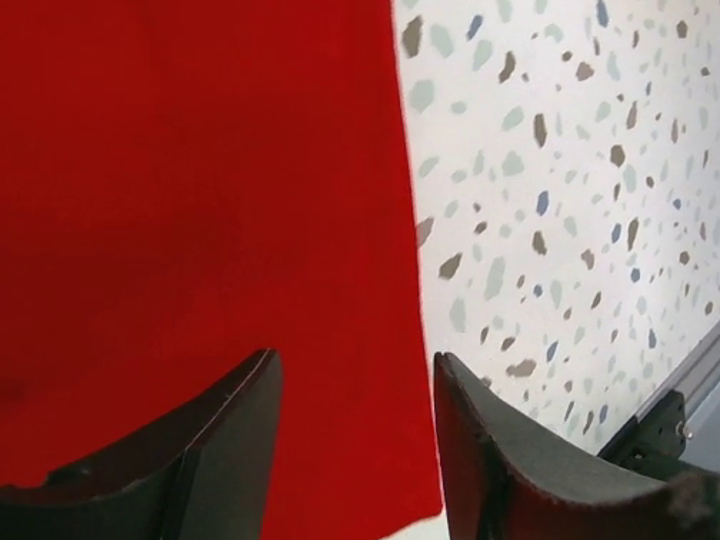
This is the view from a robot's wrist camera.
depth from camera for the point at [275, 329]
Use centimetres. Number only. 23.8
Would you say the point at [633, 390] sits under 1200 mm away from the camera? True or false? true
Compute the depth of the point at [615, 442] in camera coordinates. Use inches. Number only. 17.9
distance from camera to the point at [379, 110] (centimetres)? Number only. 25.6
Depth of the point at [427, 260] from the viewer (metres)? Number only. 0.294
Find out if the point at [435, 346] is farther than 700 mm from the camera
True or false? false
